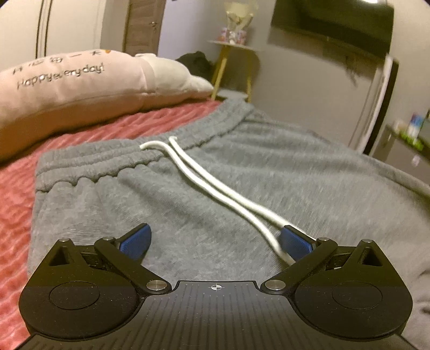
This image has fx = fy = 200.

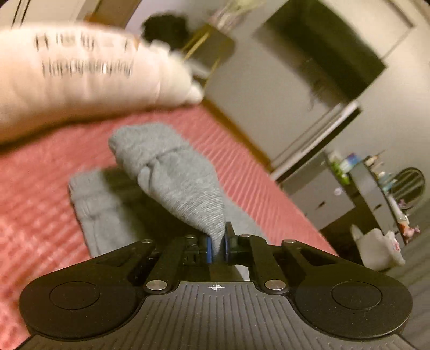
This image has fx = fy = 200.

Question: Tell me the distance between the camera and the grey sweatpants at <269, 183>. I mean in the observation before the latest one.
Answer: about 0.241 meters

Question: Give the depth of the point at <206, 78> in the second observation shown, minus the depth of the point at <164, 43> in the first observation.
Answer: -0.504 meters

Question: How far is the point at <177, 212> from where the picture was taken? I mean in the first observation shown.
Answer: about 0.187 meters

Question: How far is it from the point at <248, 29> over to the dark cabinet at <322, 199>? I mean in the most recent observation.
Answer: about 1.683 meters

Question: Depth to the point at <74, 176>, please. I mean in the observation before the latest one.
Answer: about 0.186 meters

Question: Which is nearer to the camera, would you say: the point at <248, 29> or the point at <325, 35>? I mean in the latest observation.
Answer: the point at <325, 35>

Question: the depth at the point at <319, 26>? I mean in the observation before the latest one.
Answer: about 1.167 meters

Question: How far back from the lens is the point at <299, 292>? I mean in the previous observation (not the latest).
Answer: about 0.055 meters

